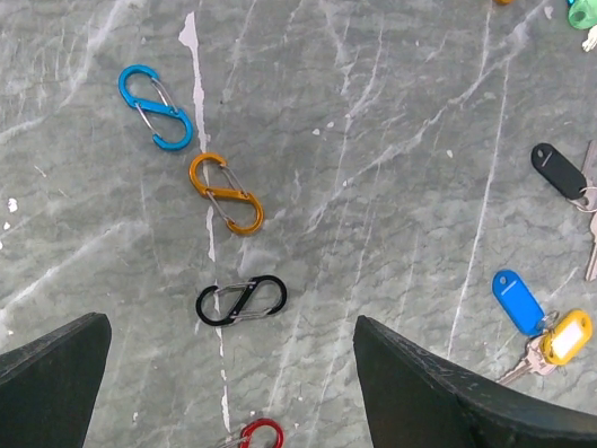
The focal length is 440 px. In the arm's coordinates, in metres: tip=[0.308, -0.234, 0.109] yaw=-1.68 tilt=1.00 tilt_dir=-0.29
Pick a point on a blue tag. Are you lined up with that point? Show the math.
Blue tag: at (526, 314)
Spot straight below the gripper: (206, 325)
Error right in the image ≈ 0.211 m
Error up in the image ≈ 0.006 m
Image right, in the arm's axes = (cos(yaw), sin(yaw)) = (cos(-1.68), sin(-1.68)) = (-0.109, -0.994)
Image up, in the arm's axes = (-sin(yaw), cos(yaw)) = (0.994, -0.109)
Move = error right × image right + error up × image up = 0.211 × (-0.109, -0.994) + 0.006 × (0.994, -0.109) = (-0.017, -0.210) m
Goal = tip + move = (0.308, -0.234) + (-0.017, -0.210) = (0.291, -0.444) m
Length of the move = √((-0.017)² + (-0.210)²) = 0.211 m
Lined up (within 0.02 m)? 0.211 ≥ 0.02, so no
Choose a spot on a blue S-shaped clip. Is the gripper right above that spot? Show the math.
Blue S-shaped clip: at (165, 108)
Spot straight below the gripper: (206, 325)
Error right in the image ≈ -0.025 m
Error up in the image ≈ 0.117 m
Image right, in the arm's axes = (cos(yaw), sin(yaw)) = (cos(-1.68), sin(-1.68)) = (-0.109, -0.994)
Image up, in the arm's axes = (-sin(yaw), cos(yaw)) = (0.994, -0.109)
Move = error right × image right + error up × image up = -0.025 × (-0.109, -0.994) + 0.117 × (0.994, -0.109) = (0.119, 0.012) m
Goal = tip + move = (0.308, -0.234) + (0.119, 0.012) = (0.427, -0.222) m
Length of the move = √(0.119² + 0.012²) = 0.120 m
Lined up (within 0.02 m)? 0.120 ≥ 0.02, so no
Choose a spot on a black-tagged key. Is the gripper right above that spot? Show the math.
Black-tagged key: at (549, 161)
Spot straight below the gripper: (206, 325)
Error right in the image ≈ 0.236 m
Error up in the image ≈ 0.111 m
Image right, in the arm's axes = (cos(yaw), sin(yaw)) = (cos(-1.68), sin(-1.68)) = (-0.109, -0.994)
Image up, in the arm's axes = (-sin(yaw), cos(yaw)) = (0.994, -0.109)
Move = error right × image right + error up × image up = 0.236 × (-0.109, -0.994) + 0.111 × (0.994, -0.109) = (0.085, -0.247) m
Goal = tip + move = (0.308, -0.234) + (0.085, -0.247) = (0.393, -0.481) m
Length of the move = √(0.085² + (-0.247)²) = 0.261 m
Lined up (within 0.02 m)? 0.261 ≥ 0.02, so no
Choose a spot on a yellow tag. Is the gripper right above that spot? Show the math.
Yellow tag: at (563, 342)
Spot straight below the gripper: (206, 325)
Error right in the image ≈ 0.239 m
Error up in the image ≈ -0.012 m
Image right, in the arm's axes = (cos(yaw), sin(yaw)) = (cos(-1.68), sin(-1.68)) = (-0.109, -0.994)
Image up, in the arm's axes = (-sin(yaw), cos(yaw)) = (0.994, -0.109)
Move = error right × image right + error up × image up = 0.239 × (-0.109, -0.994) + (-0.012) × (0.994, -0.109) = (-0.038, -0.236) m
Goal = tip + move = (0.308, -0.234) + (-0.038, -0.236) = (0.270, -0.470) m
Length of the move = √((-0.038)² + (-0.236)²) = 0.239 m
Lined up (within 0.02 m)? 0.239 ≥ 0.02, so no
